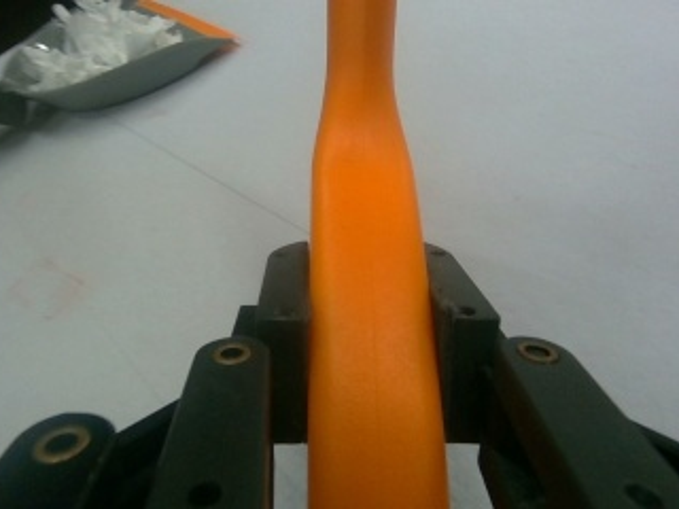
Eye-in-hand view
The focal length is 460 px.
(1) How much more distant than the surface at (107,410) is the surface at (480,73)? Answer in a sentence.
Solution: My estimate is 3.0 in.
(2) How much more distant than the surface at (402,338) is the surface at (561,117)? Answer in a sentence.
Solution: My estimate is 5.4 in.
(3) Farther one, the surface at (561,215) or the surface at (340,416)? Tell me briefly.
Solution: Probably the surface at (561,215).
